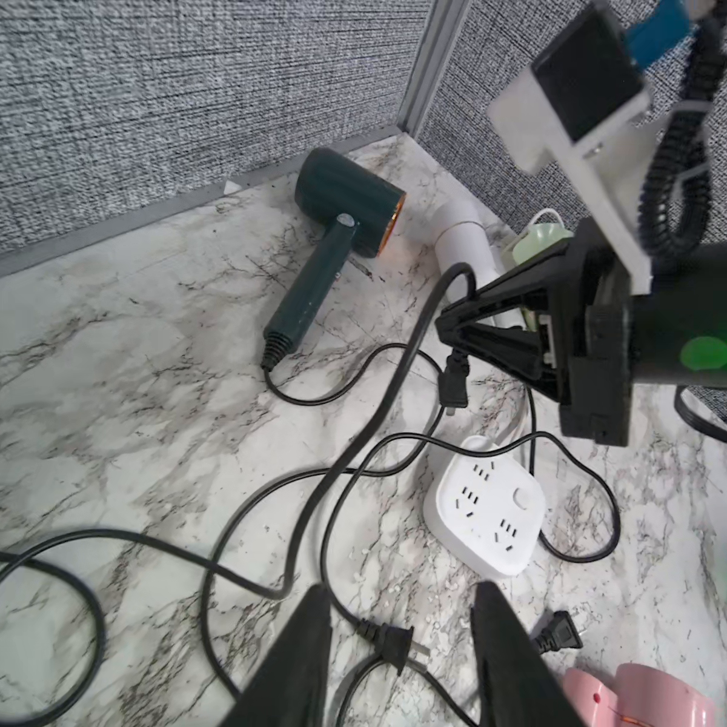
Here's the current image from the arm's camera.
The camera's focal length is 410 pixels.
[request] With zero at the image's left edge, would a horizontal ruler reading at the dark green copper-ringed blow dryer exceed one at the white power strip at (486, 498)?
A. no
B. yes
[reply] A. no
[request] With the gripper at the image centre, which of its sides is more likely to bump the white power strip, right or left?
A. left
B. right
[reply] B. right
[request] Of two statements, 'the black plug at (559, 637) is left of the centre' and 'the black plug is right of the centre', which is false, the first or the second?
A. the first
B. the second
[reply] A. the first
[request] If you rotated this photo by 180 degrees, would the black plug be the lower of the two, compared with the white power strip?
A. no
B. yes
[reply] A. no
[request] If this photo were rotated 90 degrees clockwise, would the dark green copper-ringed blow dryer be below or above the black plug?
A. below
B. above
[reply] B. above
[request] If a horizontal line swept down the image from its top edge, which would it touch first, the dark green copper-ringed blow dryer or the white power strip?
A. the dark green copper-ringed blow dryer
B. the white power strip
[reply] A. the dark green copper-ringed blow dryer
